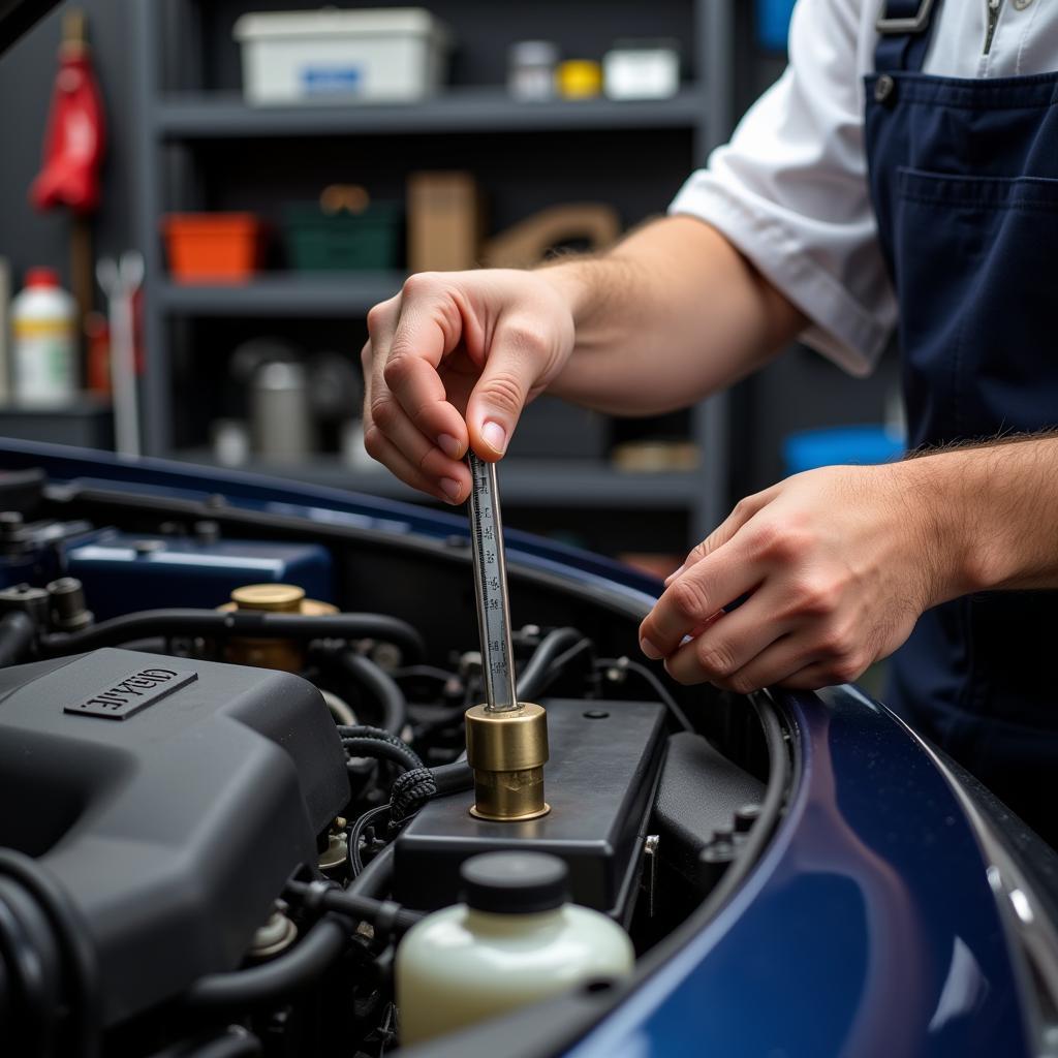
For a 0.3m opening, is the plastic engine cover at pixel <576, 817> narrow enough? Format: JSON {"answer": true}
Does a 0.14m opening suffice to grasp the white bottle at pixel <501, 945> across its width? Format: JSON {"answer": true}
How much length does the blue engine component at pixel <189, 570> have, in m? Roughly is fine. Format: JSON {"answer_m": 0.16}
Compute the depth of the black rubber hose at pixel <235, 628> in camera coordinates. Report lengths in m. Roughly is fine. Format: JSON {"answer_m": 1.08}
Is the metal tube at pixel <491, 587>'s width under 0.03m? Format: JSON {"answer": true}
